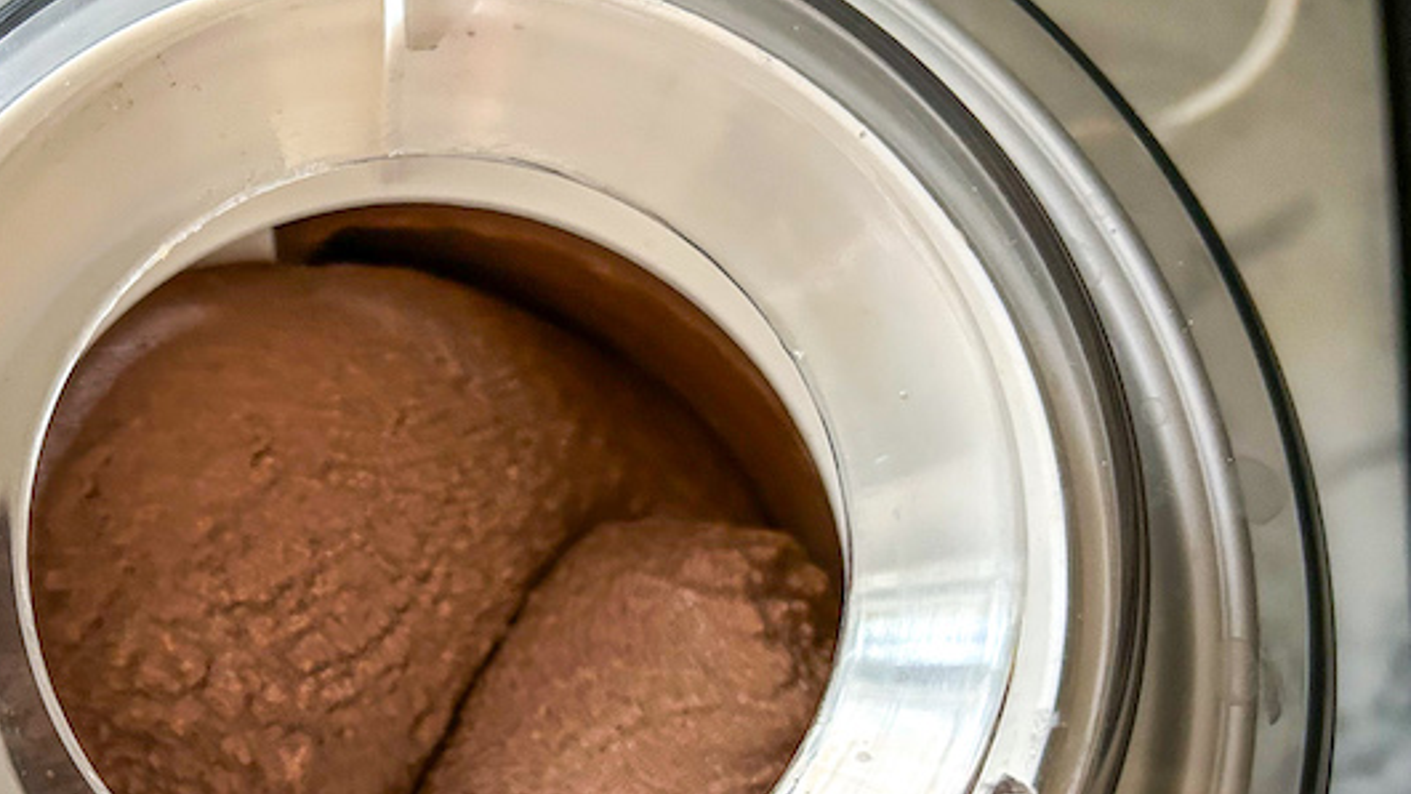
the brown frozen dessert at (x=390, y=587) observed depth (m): 0.302
